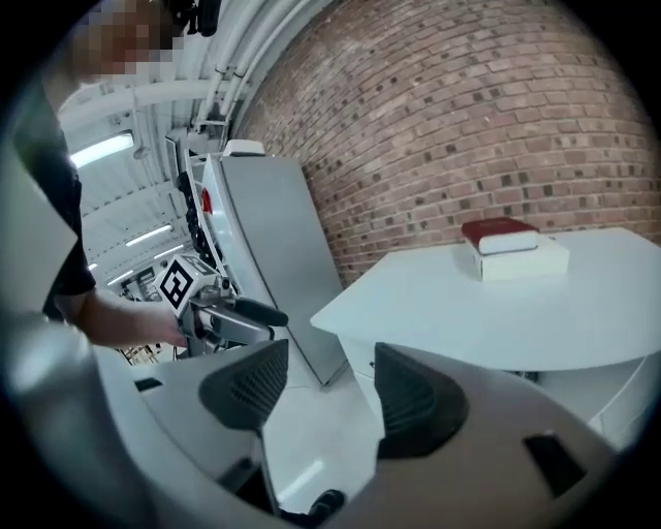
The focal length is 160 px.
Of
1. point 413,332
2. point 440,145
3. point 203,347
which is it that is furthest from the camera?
point 440,145

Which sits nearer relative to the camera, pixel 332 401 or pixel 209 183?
pixel 209 183

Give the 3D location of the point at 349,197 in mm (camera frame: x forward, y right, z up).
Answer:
(866, 93, 397)

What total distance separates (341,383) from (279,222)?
109.3cm

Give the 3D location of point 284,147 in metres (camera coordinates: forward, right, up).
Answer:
(1.014, -0.381, 0.922)

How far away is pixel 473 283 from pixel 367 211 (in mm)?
646

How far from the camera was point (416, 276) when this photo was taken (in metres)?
0.47

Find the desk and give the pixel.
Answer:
(496,311)

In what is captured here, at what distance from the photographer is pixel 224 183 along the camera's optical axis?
59.5cm

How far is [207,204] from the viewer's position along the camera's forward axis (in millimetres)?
707

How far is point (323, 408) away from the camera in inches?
29.89

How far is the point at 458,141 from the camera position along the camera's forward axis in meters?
0.42

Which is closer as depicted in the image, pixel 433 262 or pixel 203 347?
pixel 203 347

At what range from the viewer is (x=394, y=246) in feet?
2.68

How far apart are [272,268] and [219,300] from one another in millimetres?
567

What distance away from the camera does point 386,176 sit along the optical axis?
68.1 cm

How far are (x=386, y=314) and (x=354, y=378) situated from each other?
86.0cm

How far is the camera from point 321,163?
34.76 inches
